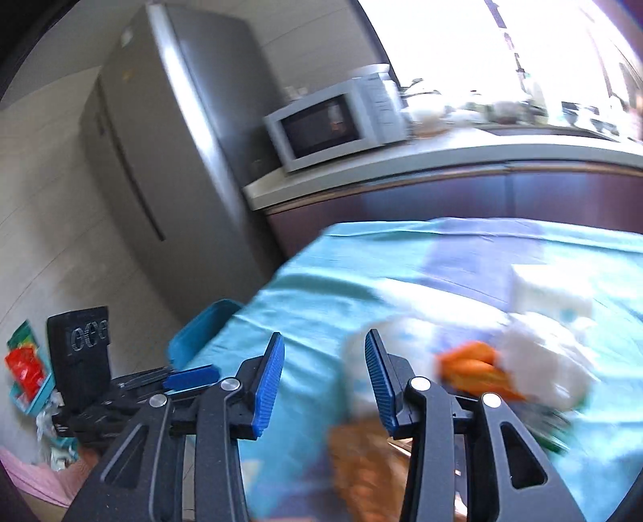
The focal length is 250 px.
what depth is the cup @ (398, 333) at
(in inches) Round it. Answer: 7
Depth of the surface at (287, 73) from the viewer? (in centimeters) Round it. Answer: 87
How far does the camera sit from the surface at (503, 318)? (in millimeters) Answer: 189
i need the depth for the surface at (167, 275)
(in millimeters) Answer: 1071
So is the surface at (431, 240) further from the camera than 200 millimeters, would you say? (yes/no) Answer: Yes.
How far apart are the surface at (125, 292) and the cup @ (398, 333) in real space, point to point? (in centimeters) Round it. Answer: 148
